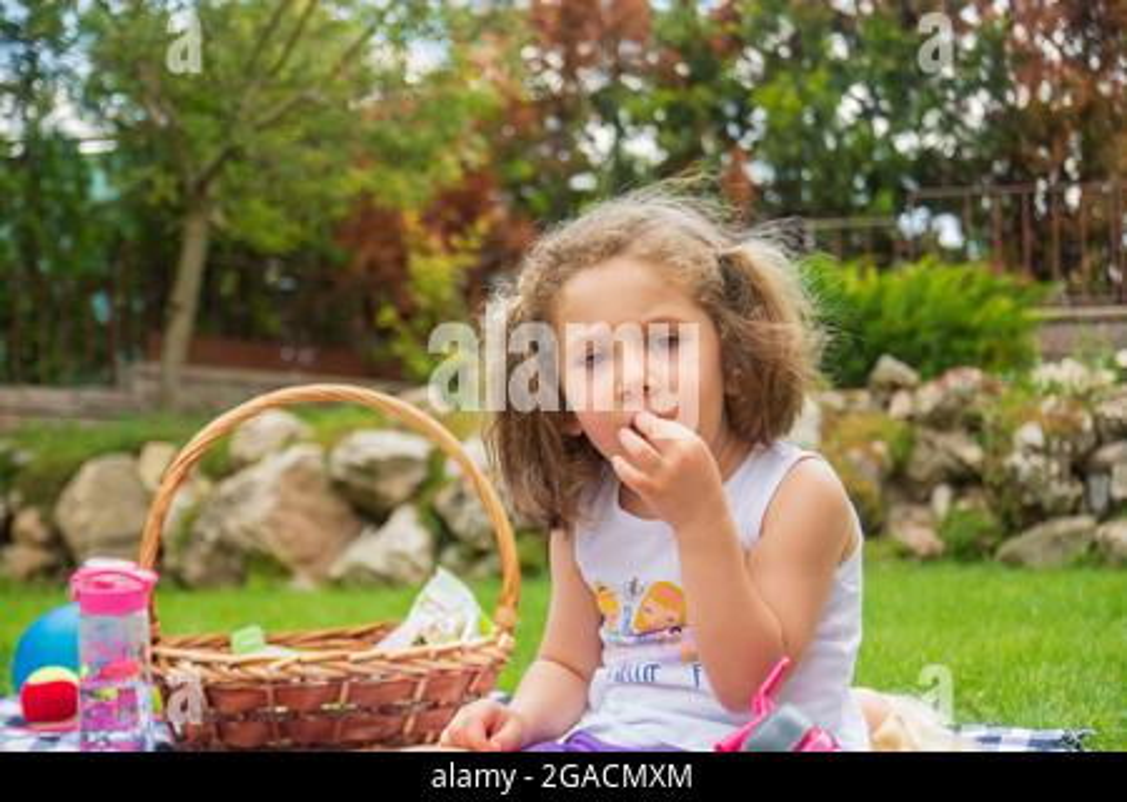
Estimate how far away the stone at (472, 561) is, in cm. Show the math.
Edge pixels: (438, 558), (500, 570)
Actual span ≈ 13.7 cm
Span in pixels = √((500 − 438)² + (570 − 558)²) = 63 px
Focal length ≈ 1470 px
Depth = focal length × actual span / span in pixels = 1470 × 13.7 / 63 = 319.7 cm
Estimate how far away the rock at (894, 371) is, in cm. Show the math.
Edge pixels: (868, 377), (920, 377)
Actual span ≈ 10.4 cm
Span in pixels = 920 − 868 = 52 px
Depth = focal length × actual span / span in pixels = 1470 × 10.4 / 52 = 294.0 cm
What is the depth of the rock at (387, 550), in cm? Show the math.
Edge pixels: (331, 565), (434, 565)
Actual span ≈ 22.7 cm
Span in pixels = 434 − 331 = 103 px
Depth = focal length × actual span / span in pixels = 1470 × 22.7 / 103 = 324.0 cm
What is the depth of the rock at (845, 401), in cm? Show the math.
Edge pixels: (812, 399), (871, 397)
Actual span ≈ 12.1 cm
Span in pixels = √((871 − 812)² + (399 − 397)²) = 59 px
Depth = focal length × actual span / span in pixels = 1470 × 12.1 / 59 = 301.5 cm
